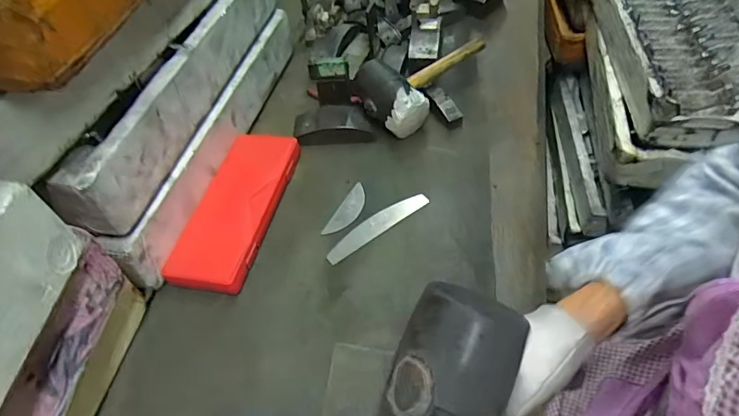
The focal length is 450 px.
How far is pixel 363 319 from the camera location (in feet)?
1.695

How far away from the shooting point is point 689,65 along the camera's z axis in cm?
82.4

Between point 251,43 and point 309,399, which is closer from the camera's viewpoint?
point 309,399

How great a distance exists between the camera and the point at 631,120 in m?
0.813

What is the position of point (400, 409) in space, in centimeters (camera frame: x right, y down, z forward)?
(1.8, 11.4, 25.6)

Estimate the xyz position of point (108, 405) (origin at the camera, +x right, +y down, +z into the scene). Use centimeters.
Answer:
(-27.2, 20.7, 47.2)

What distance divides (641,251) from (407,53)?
1.904 feet

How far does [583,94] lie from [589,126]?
164mm

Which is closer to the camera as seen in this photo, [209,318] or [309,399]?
[309,399]

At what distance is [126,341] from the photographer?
0.510 metres

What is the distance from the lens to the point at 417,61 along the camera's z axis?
792 mm

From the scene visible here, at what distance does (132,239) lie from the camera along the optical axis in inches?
19.73

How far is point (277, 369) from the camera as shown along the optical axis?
488 millimetres

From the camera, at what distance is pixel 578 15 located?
47.89 inches

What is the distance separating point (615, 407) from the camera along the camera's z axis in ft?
1.475

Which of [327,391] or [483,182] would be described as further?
[483,182]

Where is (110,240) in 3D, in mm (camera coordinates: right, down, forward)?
(-288, 36, 501)

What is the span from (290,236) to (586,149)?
89.2cm

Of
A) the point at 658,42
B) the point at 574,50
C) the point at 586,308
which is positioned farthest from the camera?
the point at 574,50

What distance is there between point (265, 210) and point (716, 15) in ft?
3.094

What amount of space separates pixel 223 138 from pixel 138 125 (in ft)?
0.592

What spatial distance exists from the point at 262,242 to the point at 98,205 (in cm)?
19.6

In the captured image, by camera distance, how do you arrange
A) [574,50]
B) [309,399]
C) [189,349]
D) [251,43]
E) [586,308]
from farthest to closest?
[574,50] → [251,43] → [189,349] → [309,399] → [586,308]
